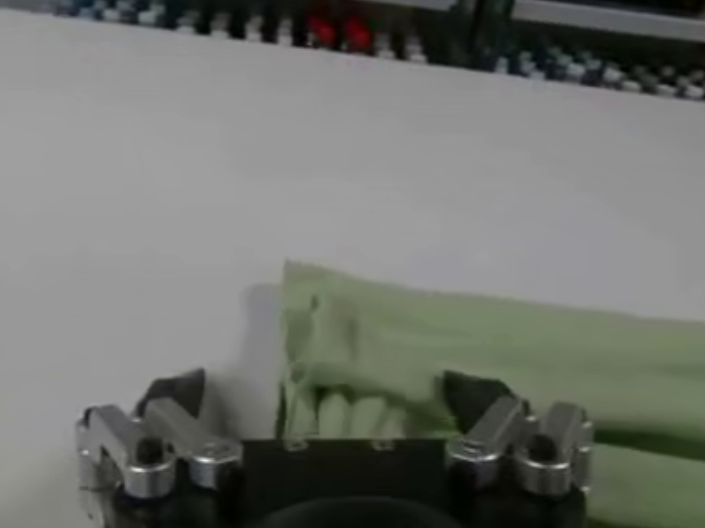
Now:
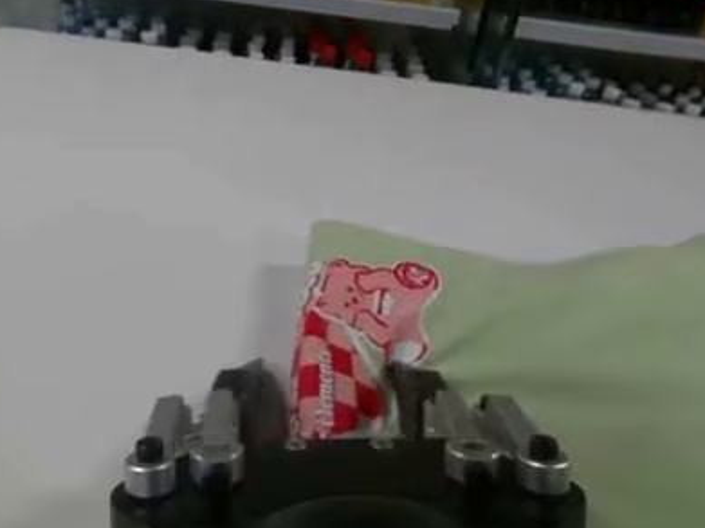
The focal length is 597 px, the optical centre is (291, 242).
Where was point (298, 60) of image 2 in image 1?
[295, 42]
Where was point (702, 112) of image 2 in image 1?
[704, 95]
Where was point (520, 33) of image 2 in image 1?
[518, 14]
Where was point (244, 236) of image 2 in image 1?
[205, 211]
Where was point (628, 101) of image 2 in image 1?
[628, 84]
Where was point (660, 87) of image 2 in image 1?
[662, 69]
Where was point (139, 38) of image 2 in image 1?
[137, 19]
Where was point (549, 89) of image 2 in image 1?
[548, 71]
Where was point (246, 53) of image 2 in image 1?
[243, 34]
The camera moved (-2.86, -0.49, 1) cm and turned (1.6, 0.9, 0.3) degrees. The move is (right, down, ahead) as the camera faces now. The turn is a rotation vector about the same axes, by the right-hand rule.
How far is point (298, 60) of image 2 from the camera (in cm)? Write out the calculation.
In image 1: (295, 42)
Lens distortion: small
Corrected for the turn = (295, 42) rotated by (-1.6, -0.9, -0.3) degrees = (285, 60)
Shift in x = 285 − 298 = -13 px
Pixels from centre = 285 − 291 = -6 px
Depth = (focal length × move right − pixels from centre × move ahead) / shift = (597 × (-2.86) − (-6) × 1) / (-13) = (-1707.42 − (-6)) / (-13) = -1701.42 / (-13) = 130.9 cm
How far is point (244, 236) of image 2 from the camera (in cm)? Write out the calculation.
In image 1: (205, 211)
Lens distortion: small
Corrected for the turn = (205, 211) rotated by (-1.6, -0.9, -0.3) degrees = (195, 228)
Shift in x = 195 − 244 = -49 px
Pixels from centre = 195 − 291 = -96 px
Depth = (focal length × move right − pixels from centre × move ahead) / shift = (597 × (-2.86) − (-96) × 1) / (-49) = (-1707.42 − (-96)) / (-49) = -1611.42 / (-49) = 32.9 cm
